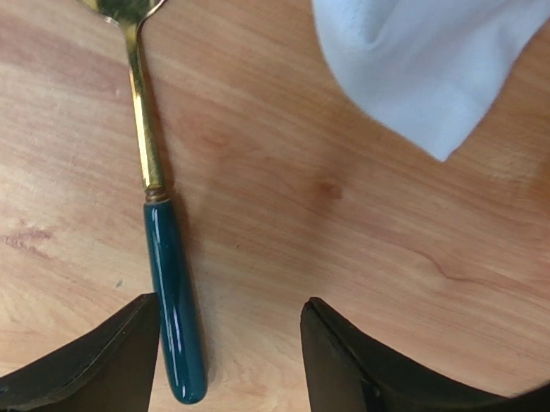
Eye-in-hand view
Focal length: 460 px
sideways offset the napkin near (419, 53) vs gripper
Report lengths in centimetres. Answer in a sentence.
Laterally, the napkin near (419, 53) lies away from the gripper tips by 5.4 centimetres right.

Based on this wrist cam shot, is the spoon left of where the TCP is now?
Yes.

